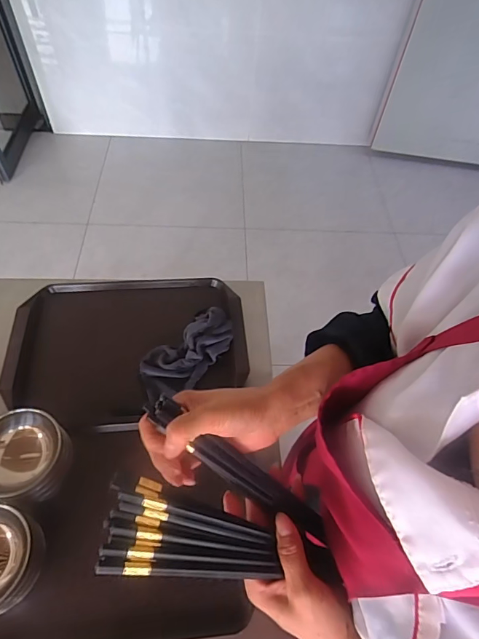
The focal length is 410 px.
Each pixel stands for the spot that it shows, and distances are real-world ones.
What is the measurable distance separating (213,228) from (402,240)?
3.446 ft

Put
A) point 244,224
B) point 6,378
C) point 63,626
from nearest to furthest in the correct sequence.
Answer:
point 63,626 < point 6,378 < point 244,224

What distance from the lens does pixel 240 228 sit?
2141 millimetres

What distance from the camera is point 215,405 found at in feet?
1.186

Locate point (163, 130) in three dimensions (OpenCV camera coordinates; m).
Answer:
(-0.456, -1.133, 2.459)

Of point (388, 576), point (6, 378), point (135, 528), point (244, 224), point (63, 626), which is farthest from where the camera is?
point (244, 224)

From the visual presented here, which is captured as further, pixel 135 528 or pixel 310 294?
pixel 310 294

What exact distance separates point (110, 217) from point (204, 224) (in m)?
0.469

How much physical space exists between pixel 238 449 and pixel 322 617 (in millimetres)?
149

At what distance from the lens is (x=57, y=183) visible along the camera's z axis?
2088 millimetres

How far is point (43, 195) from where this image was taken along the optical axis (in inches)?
80.74

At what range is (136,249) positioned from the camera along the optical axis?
6.346 ft

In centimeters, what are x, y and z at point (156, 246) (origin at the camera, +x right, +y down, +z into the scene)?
(-39.8, -34.9, 195.9)

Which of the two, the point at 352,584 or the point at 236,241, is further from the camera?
the point at 236,241

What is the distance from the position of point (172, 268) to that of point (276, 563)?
1.701 metres

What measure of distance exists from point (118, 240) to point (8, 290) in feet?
3.804

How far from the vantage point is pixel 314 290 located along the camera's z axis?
6.380 feet

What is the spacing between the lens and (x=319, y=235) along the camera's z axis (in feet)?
7.281

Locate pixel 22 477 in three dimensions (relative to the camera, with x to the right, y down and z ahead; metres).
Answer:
(-0.288, 0.209, 0.543)

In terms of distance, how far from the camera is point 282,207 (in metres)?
2.311

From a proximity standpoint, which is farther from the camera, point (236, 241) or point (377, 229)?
point (377, 229)

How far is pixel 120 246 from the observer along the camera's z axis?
1.923m

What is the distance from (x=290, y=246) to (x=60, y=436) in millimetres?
1725
